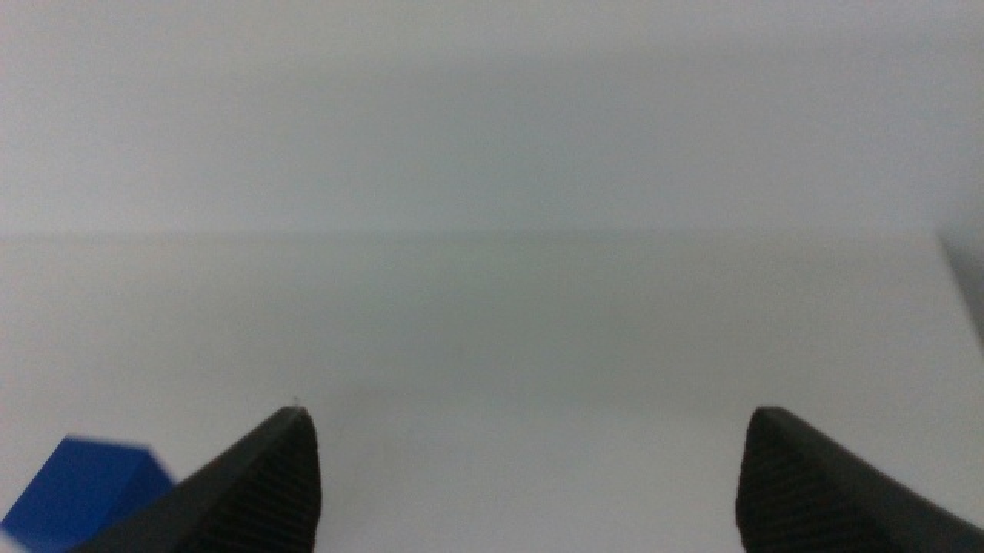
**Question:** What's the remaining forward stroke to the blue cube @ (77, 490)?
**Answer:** approx. 19.1 centimetres

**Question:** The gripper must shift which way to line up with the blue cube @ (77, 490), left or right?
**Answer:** left

